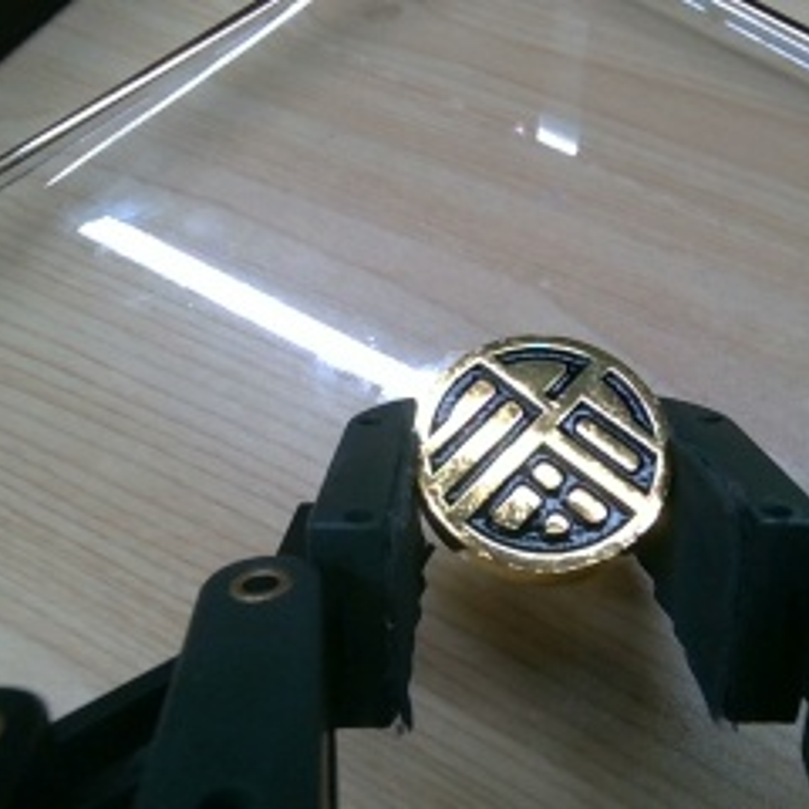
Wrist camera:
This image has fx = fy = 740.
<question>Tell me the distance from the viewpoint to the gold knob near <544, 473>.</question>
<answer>3 in</answer>
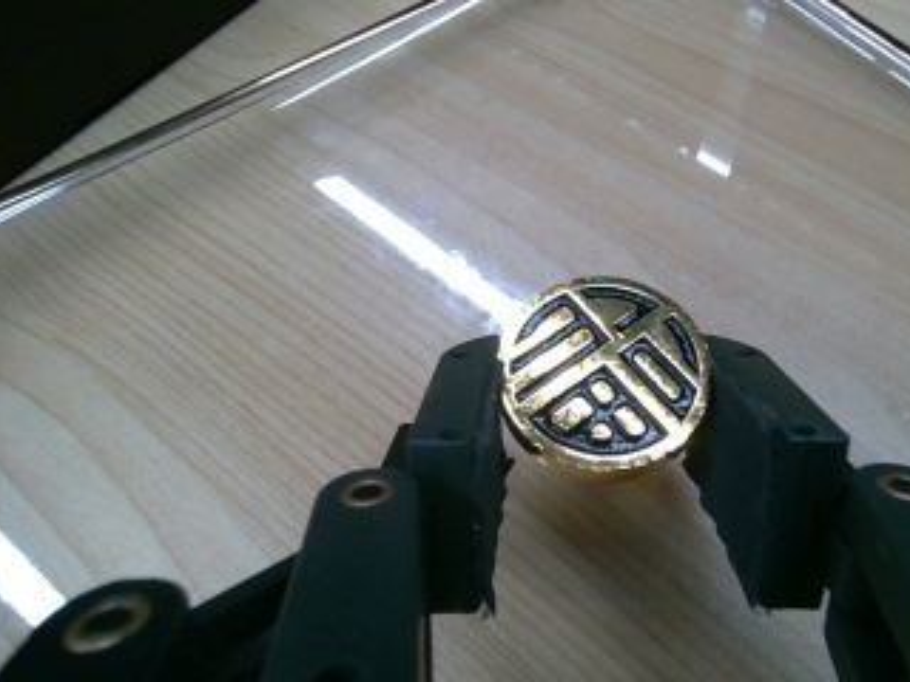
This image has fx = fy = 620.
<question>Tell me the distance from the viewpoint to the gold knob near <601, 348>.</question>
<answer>3 in</answer>
